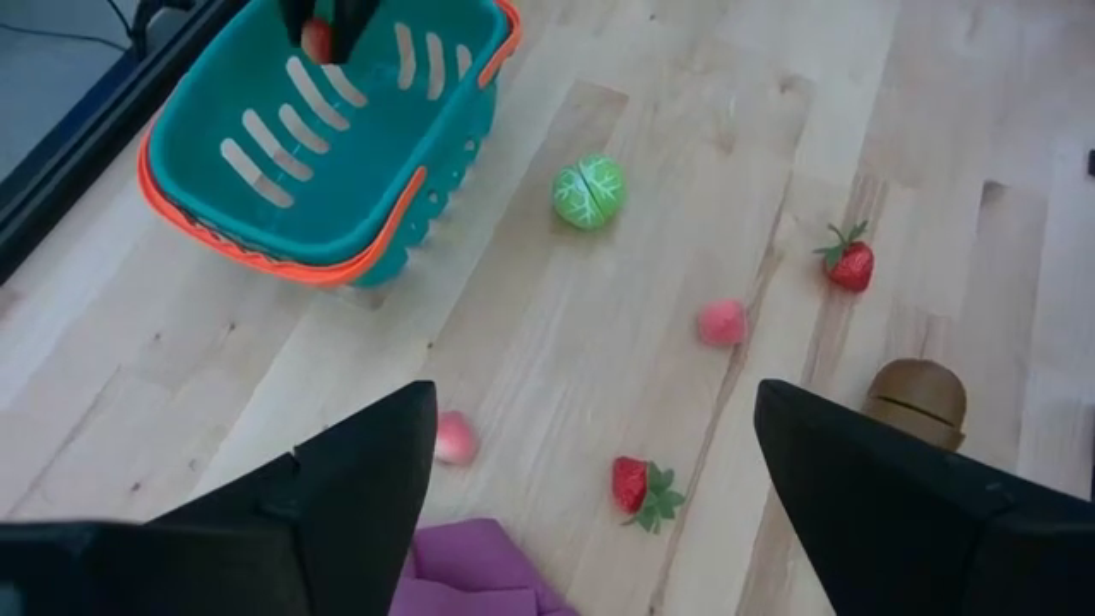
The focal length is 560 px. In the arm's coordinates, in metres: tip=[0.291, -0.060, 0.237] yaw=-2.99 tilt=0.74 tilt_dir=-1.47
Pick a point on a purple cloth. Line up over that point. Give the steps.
Purple cloth: pixel (469, 575)
Going straight down, the gripper lands at: (552, 500)
Error right in the image ≈ -0.047 m
Error up in the image ≈ -0.041 m
Image right, in the arm's axes = (cos(yaw), sin(yaw)) = (cos(-2.99), sin(-2.99)) = (-0.989, -0.151)
Image up, in the arm's axes = (-sin(yaw), cos(yaw)) = (0.151, -0.989)
Move = error right × image right + error up × image up = -0.047 × (-0.989, -0.151) + (-0.041) × (0.151, -0.989) = (0.040, 0.048) m
Goal = tip + move = (0.291, -0.060) + (0.040, 0.048) = (0.331, -0.012) m
Distance to move = √(0.040² + 0.048²) = 0.062 m
Already lined up (within 0.02 m)? 0.062 ≥ 0.02, so no
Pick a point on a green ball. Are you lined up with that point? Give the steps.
Green ball: pixel (591, 189)
Going straight down, the gripper lands at: (552, 500)
Error right in the image ≈ 0.025 m
Error up in the image ≈ 0.197 m
Image right, in the arm's axes = (cos(yaw), sin(yaw)) = (cos(-2.99), sin(-2.99)) = (-0.989, -0.151)
Image up, in the arm's axes = (-sin(yaw), cos(yaw)) = (0.151, -0.989)
Move = error right × image right + error up × image up = 0.025 × (-0.989, -0.151) + 0.197 × (0.151, -0.989) = (0.005, -0.199) m
Goal = tip + move = (0.291, -0.060) + (0.005, -0.199) = (0.296, -0.259) m
Distance to move = √(0.005² + (-0.199)²) = 0.199 m
Lined up (within 0.02 m)? 0.199 ≥ 0.02, so no
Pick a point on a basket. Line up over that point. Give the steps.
Basket: pixel (305, 156)
Going straight down, the gripper lands at: (552, 500)
Error right in the image ≈ -0.189 m
Error up in the image ≈ 0.251 m
Image right, in the arm's axes = (cos(yaw), sin(yaw)) = (cos(-2.99), sin(-2.99)) = (-0.989, -0.151)
Image up, in the arm's axes = (-sin(yaw), cos(yaw)) = (0.151, -0.989)
Move = error right × image right + error up × image up = -0.189 × (-0.989, -0.151) + 0.251 × (0.151, -0.989) = (0.225, -0.220) m
Goal = tip + move = (0.291, -0.060) + (0.225, -0.220) = (0.516, -0.280) m
Distance to move = √(0.225² + (-0.220)²) = 0.315 m
Already lined up (within 0.02 m)? 0.315 ≥ 0.02, so no
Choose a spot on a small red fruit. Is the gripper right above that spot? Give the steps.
Small red fruit: pixel (849, 257)
Going straight down, the gripper lands at: (552, 500)
Error right in the image ≈ 0.200 m
Error up in the image ≈ 0.152 m
Image right, in the arm's axes = (cos(yaw), sin(yaw)) = (cos(-2.99), sin(-2.99)) = (-0.989, -0.151)
Image up, in the arm's axes = (-sin(yaw), cos(yaw)) = (0.151, -0.989)
Move = error right × image right + error up × image up = 0.200 × (-0.989, -0.151) + 0.152 × (0.151, -0.989) = (-0.175, -0.181) m
Goal = tip + move = (0.291, -0.060) + (-0.175, -0.181) = (0.116, -0.241) m
Distance to move = √((-0.175)² + (-0.181)²) = 0.252 m
Lined up (within 0.02 m)? 0.252 ≥ 0.02, so no
